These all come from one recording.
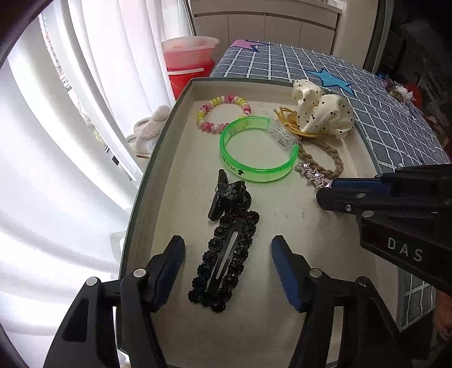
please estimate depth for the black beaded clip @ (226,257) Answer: 11.6 centimeters
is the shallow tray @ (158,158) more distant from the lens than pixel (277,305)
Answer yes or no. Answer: yes
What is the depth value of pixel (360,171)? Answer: 15.1 centimeters
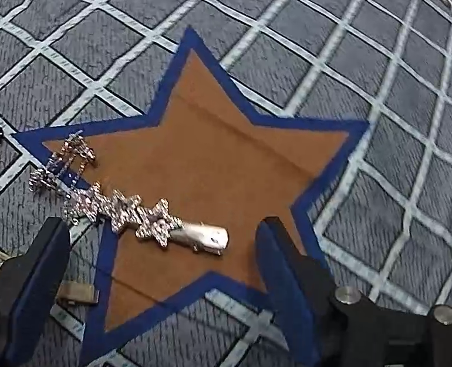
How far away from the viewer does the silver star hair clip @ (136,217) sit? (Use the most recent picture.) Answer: 13.2 centimeters
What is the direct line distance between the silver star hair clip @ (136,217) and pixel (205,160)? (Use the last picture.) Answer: 3.9 centimeters
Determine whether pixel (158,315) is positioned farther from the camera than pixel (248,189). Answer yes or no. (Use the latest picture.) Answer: no
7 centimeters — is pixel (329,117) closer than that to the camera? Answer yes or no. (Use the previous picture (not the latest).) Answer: no
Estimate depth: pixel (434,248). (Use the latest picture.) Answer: 15.8 centimeters
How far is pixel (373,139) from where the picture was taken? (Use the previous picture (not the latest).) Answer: 18.7 centimeters
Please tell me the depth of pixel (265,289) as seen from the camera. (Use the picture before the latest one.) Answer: 11.0 centimeters
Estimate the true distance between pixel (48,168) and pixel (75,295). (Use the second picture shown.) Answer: 5.5 centimeters
